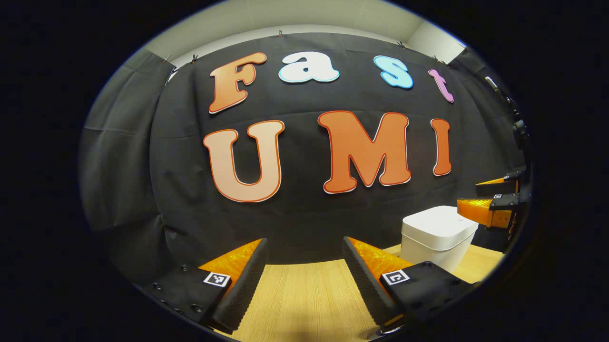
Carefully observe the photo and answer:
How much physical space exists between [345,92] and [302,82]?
0.520ft

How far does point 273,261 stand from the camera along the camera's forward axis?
0.508 meters

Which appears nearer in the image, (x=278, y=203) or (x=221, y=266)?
(x=221, y=266)

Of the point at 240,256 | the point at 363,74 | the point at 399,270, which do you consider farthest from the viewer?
the point at 363,74

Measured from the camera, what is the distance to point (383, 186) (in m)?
0.484

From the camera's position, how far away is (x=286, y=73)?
0.448 m

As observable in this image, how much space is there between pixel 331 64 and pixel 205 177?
69.9 cm

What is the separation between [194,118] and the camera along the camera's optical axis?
462mm

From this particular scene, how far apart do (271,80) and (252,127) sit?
8.84 inches

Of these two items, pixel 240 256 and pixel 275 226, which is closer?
pixel 240 256

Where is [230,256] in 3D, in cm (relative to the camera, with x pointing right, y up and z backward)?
(-5.8, -7.4, -9.4)

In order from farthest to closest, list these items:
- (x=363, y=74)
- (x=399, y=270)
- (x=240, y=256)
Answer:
(x=363, y=74) → (x=240, y=256) → (x=399, y=270)

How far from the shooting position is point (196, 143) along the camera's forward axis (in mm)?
473

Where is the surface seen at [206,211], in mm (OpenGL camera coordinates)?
(-366, -158, -475)

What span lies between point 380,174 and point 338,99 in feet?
1.070

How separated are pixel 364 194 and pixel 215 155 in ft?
1.773

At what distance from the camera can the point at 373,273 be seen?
6.9 centimetres

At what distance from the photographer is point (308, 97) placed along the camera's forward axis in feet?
1.499

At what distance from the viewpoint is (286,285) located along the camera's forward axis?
379mm

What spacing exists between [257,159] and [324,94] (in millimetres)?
343

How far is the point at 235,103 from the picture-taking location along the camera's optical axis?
1.514ft

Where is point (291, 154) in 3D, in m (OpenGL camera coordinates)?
(-0.038, 0.074, -0.471)

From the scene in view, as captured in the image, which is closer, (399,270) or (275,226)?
(399,270)
